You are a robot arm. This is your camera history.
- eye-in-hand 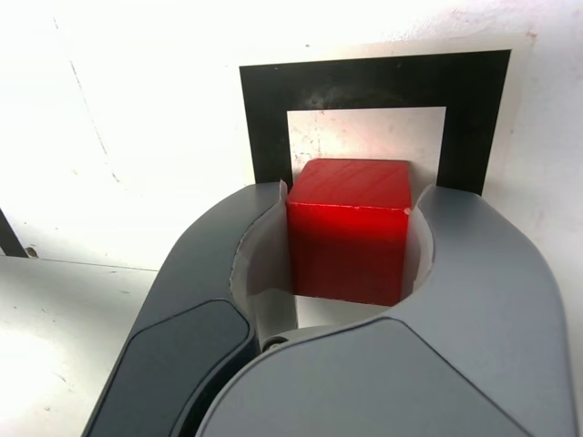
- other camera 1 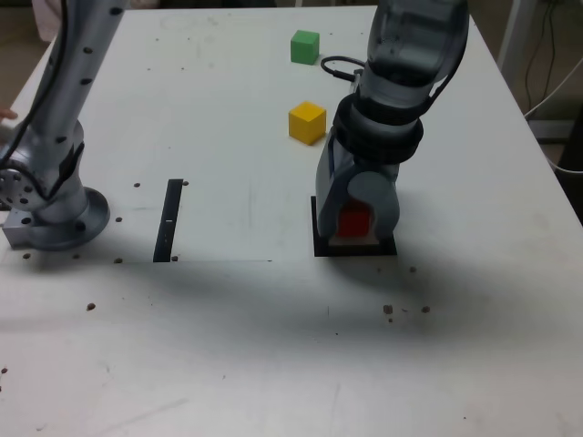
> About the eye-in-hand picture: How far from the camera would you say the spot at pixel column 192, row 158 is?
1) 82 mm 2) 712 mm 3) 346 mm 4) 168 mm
4
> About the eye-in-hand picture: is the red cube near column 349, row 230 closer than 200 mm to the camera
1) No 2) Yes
2
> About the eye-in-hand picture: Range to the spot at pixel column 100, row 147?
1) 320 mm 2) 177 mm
2
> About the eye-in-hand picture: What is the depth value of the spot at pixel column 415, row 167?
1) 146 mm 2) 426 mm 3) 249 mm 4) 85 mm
1
